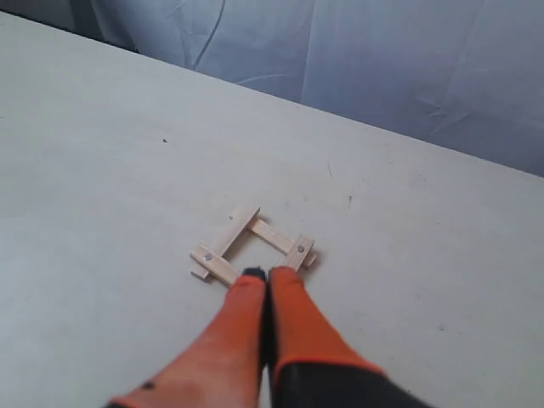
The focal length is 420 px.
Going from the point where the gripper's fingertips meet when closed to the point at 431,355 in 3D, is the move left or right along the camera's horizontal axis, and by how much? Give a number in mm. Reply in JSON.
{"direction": "right", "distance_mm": 147}

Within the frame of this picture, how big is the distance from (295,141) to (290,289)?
1.687ft

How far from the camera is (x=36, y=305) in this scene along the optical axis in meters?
0.384

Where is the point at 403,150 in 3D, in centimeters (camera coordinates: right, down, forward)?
(19.3, -5.2, 61.3)

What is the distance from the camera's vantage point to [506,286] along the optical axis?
45.0 centimetres

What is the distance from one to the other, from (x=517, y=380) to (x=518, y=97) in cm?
44.4

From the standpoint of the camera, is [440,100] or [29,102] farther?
[440,100]

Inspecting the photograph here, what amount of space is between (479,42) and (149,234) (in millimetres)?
540

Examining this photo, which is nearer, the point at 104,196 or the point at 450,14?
the point at 104,196

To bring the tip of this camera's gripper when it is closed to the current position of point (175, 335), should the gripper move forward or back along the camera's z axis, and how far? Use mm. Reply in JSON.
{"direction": "forward", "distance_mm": 255}

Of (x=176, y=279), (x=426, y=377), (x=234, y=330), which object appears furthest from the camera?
(x=176, y=279)

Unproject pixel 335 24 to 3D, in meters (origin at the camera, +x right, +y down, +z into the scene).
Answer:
(0.107, -0.270, 0.702)

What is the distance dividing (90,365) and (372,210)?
1.123 ft

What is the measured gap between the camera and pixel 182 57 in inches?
35.11

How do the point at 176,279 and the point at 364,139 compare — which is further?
the point at 364,139

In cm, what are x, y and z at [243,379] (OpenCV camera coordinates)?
(-0.4, 3.0, 6.6)

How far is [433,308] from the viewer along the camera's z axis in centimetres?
42.0

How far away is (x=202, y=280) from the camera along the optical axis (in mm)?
419

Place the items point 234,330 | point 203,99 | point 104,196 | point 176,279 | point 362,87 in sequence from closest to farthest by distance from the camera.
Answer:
point 234,330 < point 176,279 < point 104,196 < point 203,99 < point 362,87

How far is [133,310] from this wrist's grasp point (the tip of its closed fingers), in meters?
0.309

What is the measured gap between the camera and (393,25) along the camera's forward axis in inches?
26.03

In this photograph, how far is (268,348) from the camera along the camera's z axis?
108mm

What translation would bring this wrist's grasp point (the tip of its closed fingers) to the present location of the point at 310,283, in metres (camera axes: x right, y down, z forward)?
(0.041, 0.067, 0.309)

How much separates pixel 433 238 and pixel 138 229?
33.6cm

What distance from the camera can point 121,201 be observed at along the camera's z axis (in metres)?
0.488

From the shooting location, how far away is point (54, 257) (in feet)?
1.388

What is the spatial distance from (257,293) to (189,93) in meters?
0.617
